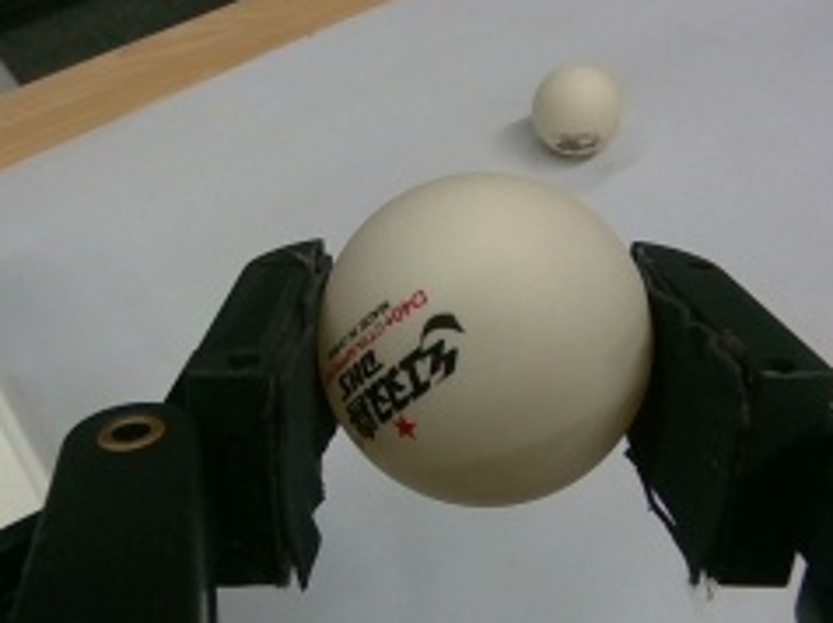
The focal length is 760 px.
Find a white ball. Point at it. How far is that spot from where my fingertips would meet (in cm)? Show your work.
Where the fingertips would meet: pixel (470, 332), depth: about 11.4 cm
White ball: pixel (579, 96), depth: about 32.9 cm
Ahead = object depth - fingertip depth = 32.9 - 11.4 = 21.5 cm
Right of the fingertips: about 6.5 cm
Down from the fingertips: about -8.8 cm
Total distance = sqrt(ahead^2 + right^2 + down^2) = sqrt(21.5^2 + 6.5^2 + (-8.8)^2) = 24.1 cm
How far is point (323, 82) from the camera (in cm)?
39.9
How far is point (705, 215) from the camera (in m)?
0.326
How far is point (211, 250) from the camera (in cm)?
31.8
